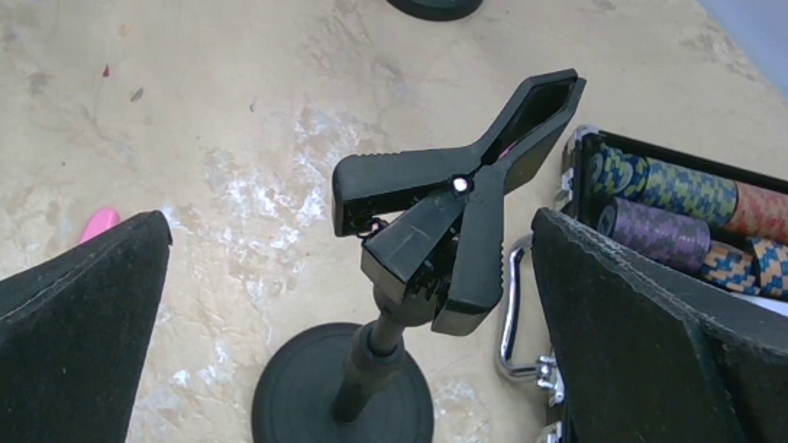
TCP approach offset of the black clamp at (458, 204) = 0.016 m
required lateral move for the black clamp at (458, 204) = right
